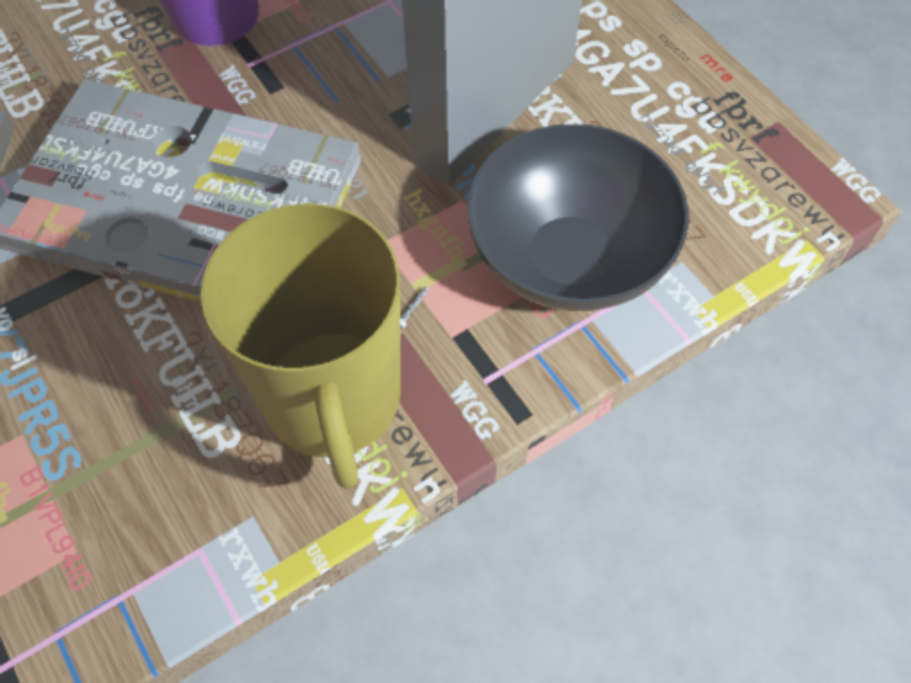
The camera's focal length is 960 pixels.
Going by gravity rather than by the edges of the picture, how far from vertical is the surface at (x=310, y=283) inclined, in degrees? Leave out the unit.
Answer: 3
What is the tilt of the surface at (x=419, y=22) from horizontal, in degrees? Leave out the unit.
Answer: 90
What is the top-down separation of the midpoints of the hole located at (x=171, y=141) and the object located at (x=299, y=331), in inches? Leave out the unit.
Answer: 6.9
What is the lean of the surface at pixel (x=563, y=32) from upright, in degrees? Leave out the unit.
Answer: 0
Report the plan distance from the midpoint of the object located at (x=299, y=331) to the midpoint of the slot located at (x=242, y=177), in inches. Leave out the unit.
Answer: 5.2
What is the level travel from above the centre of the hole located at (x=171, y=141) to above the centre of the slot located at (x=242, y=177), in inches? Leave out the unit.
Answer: 1.9
